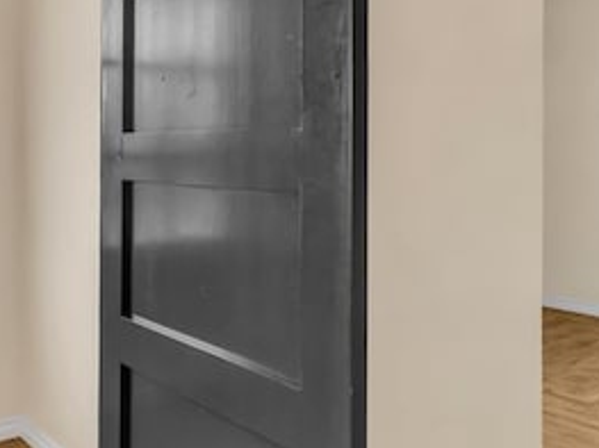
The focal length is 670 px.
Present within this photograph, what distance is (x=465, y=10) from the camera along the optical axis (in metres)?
1.61

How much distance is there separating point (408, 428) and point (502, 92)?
2.80 feet

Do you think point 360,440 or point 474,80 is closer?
point 360,440

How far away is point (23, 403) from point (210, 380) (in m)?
1.45

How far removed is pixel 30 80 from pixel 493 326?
74.1 inches

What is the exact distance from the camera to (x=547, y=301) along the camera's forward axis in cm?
549

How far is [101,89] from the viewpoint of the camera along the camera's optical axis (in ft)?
6.61

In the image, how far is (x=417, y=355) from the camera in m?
1.56

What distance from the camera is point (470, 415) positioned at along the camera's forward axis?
1.73 m

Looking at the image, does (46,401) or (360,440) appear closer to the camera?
(360,440)

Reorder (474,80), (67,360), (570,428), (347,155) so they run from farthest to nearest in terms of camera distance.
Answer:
(570,428) → (67,360) → (474,80) → (347,155)

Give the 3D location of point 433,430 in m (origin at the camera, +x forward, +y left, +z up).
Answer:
(1.63, -0.29, -0.47)

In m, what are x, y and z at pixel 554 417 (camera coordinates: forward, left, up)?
(3.17, -1.08, -0.83)

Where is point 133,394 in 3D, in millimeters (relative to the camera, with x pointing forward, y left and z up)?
(1920, 487, -488)

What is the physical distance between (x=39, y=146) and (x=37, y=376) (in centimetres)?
91

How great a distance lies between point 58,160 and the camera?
2.34m

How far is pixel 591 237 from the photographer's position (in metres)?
5.14

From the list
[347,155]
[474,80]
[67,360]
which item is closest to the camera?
[347,155]

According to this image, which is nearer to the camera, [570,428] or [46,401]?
[46,401]

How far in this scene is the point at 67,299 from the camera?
234 cm

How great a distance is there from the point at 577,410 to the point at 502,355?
167 centimetres

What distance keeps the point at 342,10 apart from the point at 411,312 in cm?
67

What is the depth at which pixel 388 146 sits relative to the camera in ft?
4.69
